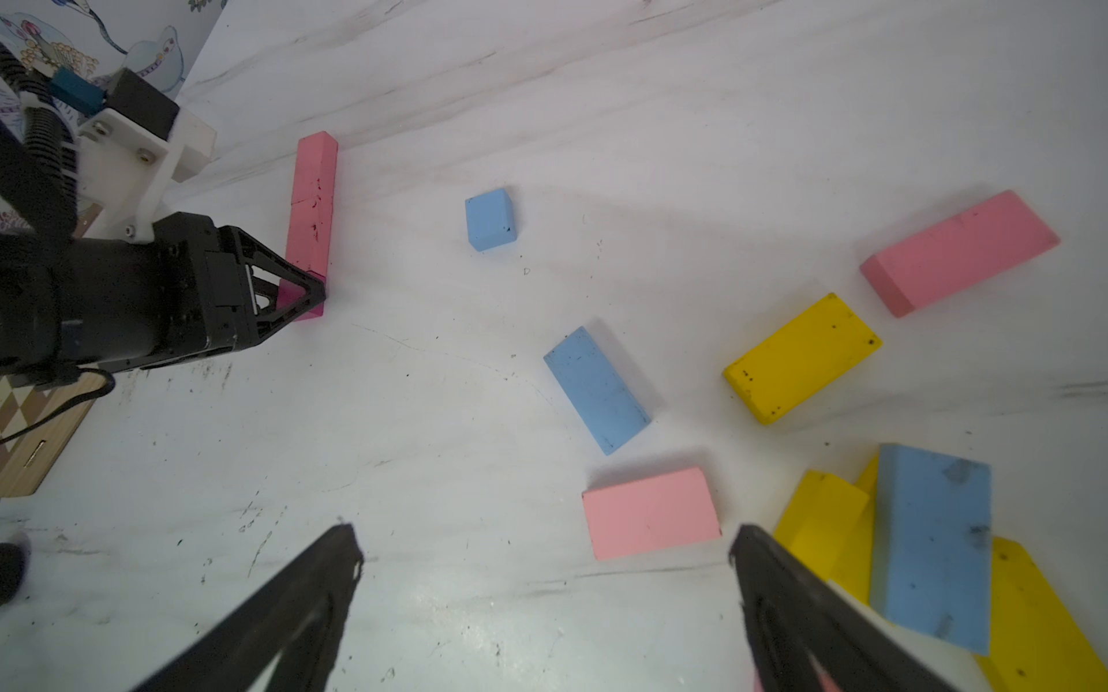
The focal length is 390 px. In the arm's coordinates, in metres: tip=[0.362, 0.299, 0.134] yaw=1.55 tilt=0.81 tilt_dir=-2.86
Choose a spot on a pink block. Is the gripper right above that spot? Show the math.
Pink block: at (651, 512)
Spot straight below the gripper: (605, 508)
Error right in the picture ~ 0.022 m
Error up in the picture ~ -0.002 m
Picture right, in the arm's axes = (cos(yaw), sin(yaw)) = (cos(1.55), sin(1.55)) = (0.021, 1.000)
Picture up, in the arm's axes = (-sin(yaw), cos(yaw)) = (-1.000, 0.021)
Move = error right * picture right + error up * picture up = 0.022 * (0.021, 1.000) + (-0.002) * (-1.000, 0.021) = (0.002, 0.022) m
Target = tip + move = (0.362, 0.299) + (0.002, 0.022) = (0.364, 0.321) m
Length of the move = sqrt(0.002**2 + 0.022**2) = 0.022 m
Lined up (within 0.02 m)? 0.022 >= 0.02, so no
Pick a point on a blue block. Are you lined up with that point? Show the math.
Blue block: at (932, 539)
Spot straight below the gripper: (605, 508)
Error right in the picture ~ 0.122 m
Error up in the picture ~ -0.004 m
Picture right, in the arm's axes = (cos(yaw), sin(yaw)) = (cos(1.55), sin(1.55)) = (0.021, 1.000)
Picture up, in the arm's axes = (-sin(yaw), cos(yaw)) = (-1.000, 0.021)
Move = error right * picture right + error up * picture up = 0.122 * (0.021, 1.000) + (-0.004) * (-1.000, 0.021) = (0.007, 0.122) m
Target = tip + move = (0.362, 0.299) + (0.007, 0.122) = (0.369, 0.421) m
Length of the move = sqrt(0.007**2 + 0.122**2) = 0.122 m
Lined up (within 0.02 m)? 0.122 >= 0.02, so no
